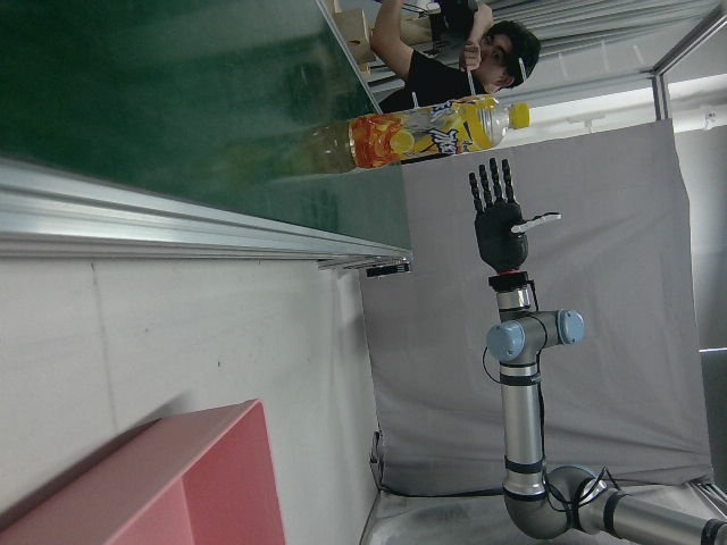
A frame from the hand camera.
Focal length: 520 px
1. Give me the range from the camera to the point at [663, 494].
around 143.9 cm
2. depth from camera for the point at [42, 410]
around 39.1 cm
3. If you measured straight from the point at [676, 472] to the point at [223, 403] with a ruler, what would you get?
around 140.2 cm
